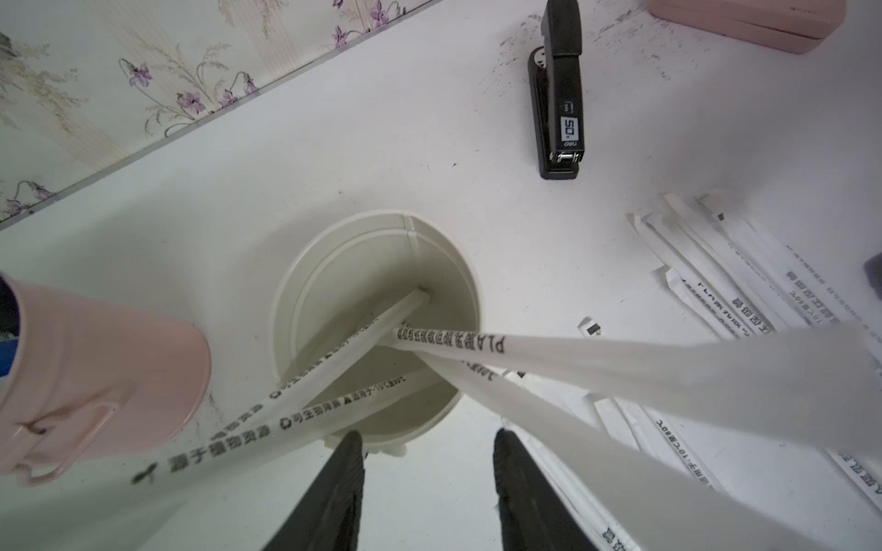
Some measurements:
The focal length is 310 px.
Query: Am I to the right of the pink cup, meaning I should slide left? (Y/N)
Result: Y
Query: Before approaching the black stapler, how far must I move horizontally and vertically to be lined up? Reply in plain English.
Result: Roughly 0.102 m right and 0.107 m up.
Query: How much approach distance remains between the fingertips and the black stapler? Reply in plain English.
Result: Roughly 0.240 m.
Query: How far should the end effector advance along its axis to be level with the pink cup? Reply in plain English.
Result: 0.058 m.
